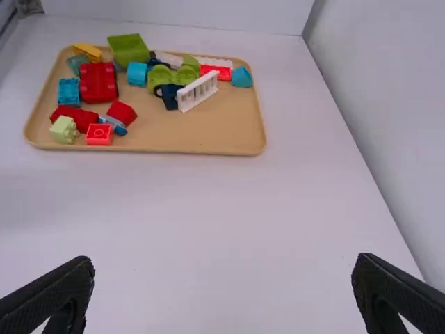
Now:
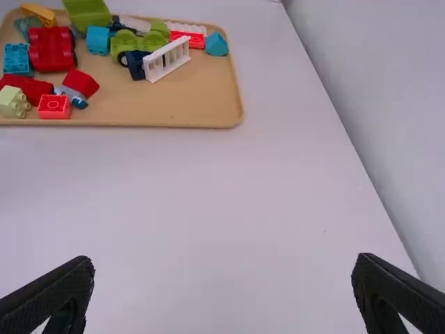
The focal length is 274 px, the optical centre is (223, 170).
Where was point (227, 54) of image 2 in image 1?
[251, 86]
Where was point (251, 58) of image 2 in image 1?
[273, 89]
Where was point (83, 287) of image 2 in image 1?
on the gripper
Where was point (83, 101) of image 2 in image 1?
[123, 129]
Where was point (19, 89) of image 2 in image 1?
[71, 118]
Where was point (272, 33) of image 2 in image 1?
[293, 65]
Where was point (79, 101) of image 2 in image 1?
[120, 129]
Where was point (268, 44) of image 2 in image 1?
[289, 76]
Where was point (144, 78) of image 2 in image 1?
[176, 109]
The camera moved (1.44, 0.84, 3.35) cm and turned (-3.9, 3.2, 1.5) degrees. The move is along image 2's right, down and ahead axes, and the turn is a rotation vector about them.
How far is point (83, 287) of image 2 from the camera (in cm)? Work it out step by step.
Same point in image 1: it moves with the camera, so can't triangulate
Estimated depth ≈ 8.9 cm
